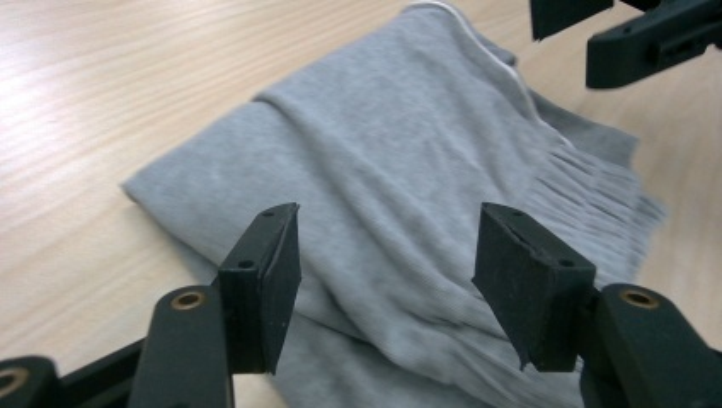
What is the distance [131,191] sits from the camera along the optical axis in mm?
160

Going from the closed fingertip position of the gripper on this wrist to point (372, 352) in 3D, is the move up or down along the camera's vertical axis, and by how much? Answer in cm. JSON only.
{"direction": "down", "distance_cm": 5.1}

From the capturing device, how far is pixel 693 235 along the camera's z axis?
0.728 feet

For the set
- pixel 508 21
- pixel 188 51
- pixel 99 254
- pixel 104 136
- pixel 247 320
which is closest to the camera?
pixel 247 320

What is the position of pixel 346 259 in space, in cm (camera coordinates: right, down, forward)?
(-0.6, 2.2, 14.5)

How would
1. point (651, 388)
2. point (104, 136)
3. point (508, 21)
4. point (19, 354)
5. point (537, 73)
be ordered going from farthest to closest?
point (508, 21)
point (537, 73)
point (104, 136)
point (19, 354)
point (651, 388)

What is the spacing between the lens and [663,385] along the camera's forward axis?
47 millimetres

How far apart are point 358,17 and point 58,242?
26.0 cm

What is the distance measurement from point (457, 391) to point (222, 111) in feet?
0.610

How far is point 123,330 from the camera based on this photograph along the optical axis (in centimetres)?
13.7

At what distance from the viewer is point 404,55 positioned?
216 mm

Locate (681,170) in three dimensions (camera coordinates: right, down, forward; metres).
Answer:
(0.228, -0.024, 0.260)

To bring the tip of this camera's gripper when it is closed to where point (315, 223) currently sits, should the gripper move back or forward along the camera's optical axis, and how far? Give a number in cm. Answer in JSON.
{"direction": "forward", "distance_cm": 3.8}

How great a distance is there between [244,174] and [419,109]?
0.323 feet

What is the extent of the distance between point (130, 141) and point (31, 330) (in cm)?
9.6

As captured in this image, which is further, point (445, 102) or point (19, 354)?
point (445, 102)

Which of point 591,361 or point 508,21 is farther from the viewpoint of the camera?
point 508,21

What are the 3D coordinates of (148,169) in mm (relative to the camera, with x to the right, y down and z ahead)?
(-94, -16, 162)

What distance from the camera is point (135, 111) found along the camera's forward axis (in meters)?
0.201

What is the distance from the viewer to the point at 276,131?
0.568ft

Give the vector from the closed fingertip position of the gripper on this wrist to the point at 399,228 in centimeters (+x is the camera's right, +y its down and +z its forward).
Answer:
(0.6, 0.3, 4.1)

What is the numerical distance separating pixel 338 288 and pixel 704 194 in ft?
0.875

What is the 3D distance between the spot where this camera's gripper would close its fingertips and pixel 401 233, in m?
0.040

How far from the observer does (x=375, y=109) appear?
0.192 meters

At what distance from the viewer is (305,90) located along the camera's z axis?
7.41 inches

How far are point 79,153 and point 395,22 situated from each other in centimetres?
18.9

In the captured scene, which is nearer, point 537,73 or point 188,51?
point 188,51
